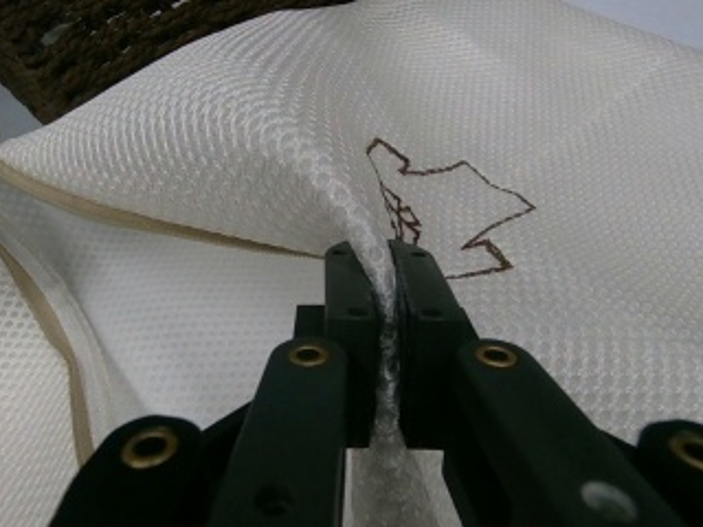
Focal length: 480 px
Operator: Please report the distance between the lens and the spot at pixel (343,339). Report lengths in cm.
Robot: 7.9 cm
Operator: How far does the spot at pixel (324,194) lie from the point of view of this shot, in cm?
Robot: 10.5 cm
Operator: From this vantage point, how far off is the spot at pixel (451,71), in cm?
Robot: 25.2 cm
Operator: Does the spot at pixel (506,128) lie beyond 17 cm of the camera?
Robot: yes
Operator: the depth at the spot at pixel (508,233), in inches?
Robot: 7.3 in
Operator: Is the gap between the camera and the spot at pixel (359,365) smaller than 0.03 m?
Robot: no
